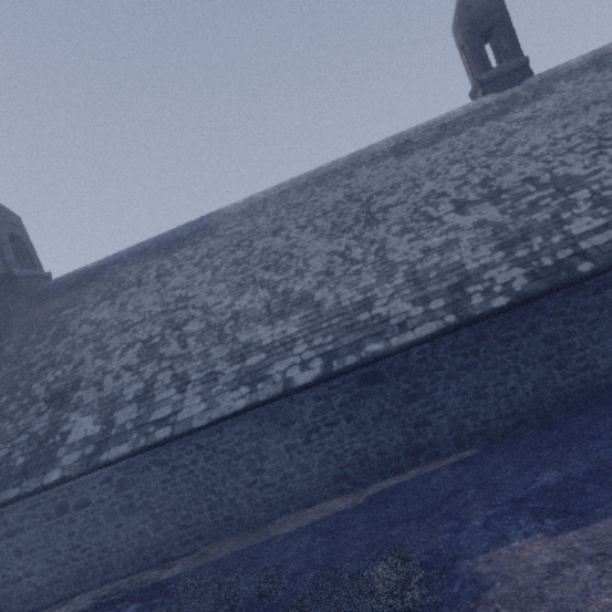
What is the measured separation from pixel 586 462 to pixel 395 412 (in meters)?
4.31

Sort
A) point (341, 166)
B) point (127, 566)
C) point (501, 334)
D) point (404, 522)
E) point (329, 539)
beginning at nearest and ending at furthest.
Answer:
point (404, 522) < point (329, 539) < point (501, 334) < point (127, 566) < point (341, 166)

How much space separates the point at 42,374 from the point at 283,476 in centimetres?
865

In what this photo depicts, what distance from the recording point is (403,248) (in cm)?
1312

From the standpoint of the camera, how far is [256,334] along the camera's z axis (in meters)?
13.2

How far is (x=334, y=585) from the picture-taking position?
7058 millimetres

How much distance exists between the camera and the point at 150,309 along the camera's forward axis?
15.8 metres

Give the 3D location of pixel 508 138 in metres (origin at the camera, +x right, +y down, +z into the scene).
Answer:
(6.35, -5.19, 14.92)

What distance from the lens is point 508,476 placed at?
28.7 ft

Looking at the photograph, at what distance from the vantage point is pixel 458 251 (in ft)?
40.1

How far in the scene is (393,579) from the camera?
6.40 m

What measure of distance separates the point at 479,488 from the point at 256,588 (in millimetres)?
4420

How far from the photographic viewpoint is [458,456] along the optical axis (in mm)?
10737

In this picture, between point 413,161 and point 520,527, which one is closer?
point 520,527

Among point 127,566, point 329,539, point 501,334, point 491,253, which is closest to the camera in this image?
point 329,539

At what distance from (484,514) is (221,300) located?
9554 mm

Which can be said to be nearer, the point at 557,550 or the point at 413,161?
the point at 557,550

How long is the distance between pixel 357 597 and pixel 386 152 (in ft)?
46.8

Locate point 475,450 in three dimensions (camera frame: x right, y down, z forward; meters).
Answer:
(3.90, 3.33, 10.66)

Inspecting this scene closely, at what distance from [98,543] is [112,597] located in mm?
1565

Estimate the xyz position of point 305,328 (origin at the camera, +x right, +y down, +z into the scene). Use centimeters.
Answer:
(4, 59, 1259)

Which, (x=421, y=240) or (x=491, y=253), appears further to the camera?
(x=421, y=240)

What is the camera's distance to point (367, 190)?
1587cm
